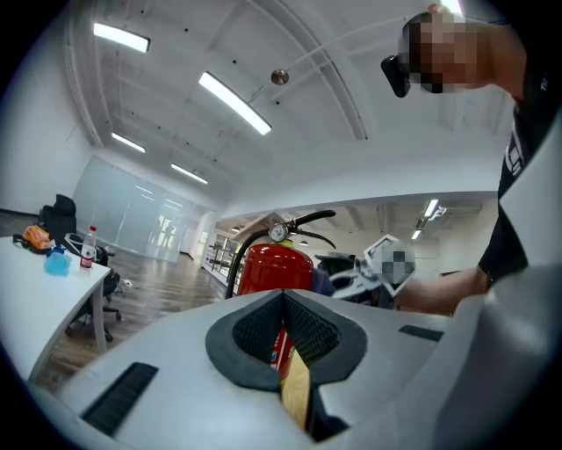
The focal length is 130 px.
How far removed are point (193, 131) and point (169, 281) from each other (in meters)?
3.809

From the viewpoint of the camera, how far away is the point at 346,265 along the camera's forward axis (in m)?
0.569

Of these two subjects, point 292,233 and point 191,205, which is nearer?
point 292,233

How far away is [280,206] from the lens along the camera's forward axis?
285.9cm

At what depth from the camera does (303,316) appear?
0.078 meters

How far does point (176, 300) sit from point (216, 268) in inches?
101.05

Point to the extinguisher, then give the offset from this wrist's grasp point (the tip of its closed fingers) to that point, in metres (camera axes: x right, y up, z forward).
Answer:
(273, 264), offset (-0.021, -0.008, 0.090)

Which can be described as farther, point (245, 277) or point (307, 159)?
point (307, 159)

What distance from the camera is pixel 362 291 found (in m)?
0.175

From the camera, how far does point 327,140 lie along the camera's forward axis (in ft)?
7.979

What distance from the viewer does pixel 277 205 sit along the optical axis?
2.933 meters

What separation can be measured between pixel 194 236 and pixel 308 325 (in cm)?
598.3

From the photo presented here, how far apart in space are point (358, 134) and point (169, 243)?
19.698ft

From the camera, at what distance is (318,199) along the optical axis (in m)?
2.283

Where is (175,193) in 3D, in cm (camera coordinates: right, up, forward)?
(-384.5, 110.5, 396.4)

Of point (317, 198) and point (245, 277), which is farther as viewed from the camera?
point (317, 198)

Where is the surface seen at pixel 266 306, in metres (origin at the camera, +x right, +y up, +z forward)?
(-0.011, -0.056, 0.083)

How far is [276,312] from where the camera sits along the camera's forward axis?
9.3 cm
